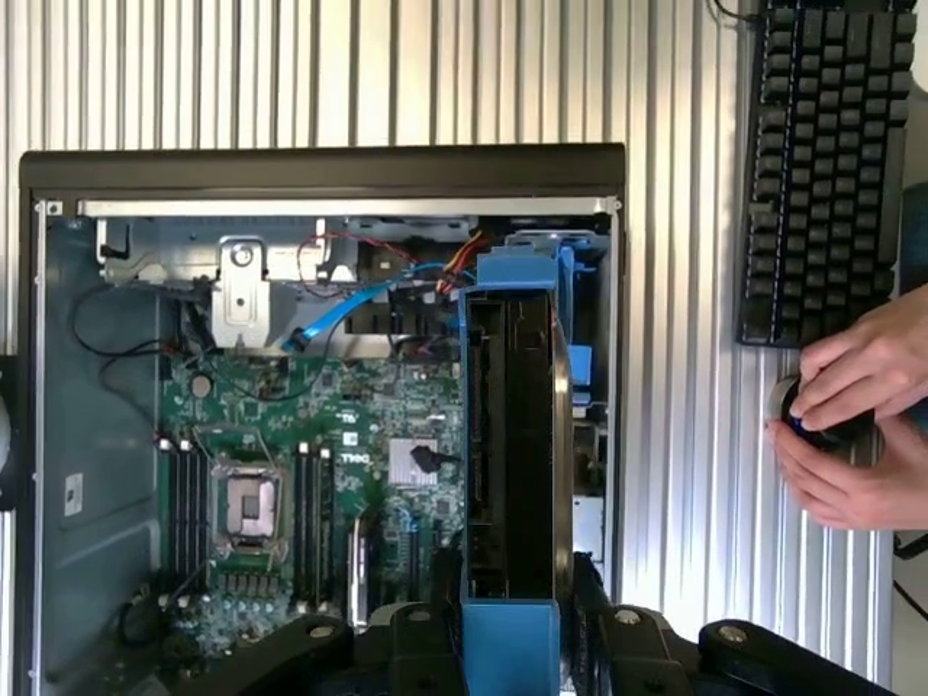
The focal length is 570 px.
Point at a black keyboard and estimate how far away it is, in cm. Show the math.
Pixel: (835, 68)
Edges: (753, 169), (901, 180)
Span in pixels = √((901 - 753)² + (180 - 169)²) = 148 px
Actual span ≈ 12.1 cm
Distance = focal length · actual span / span in pixels = 570 · 12.1 / 148 = 46.6 cm
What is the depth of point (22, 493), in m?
0.400
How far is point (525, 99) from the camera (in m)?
0.539
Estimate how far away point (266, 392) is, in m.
0.539
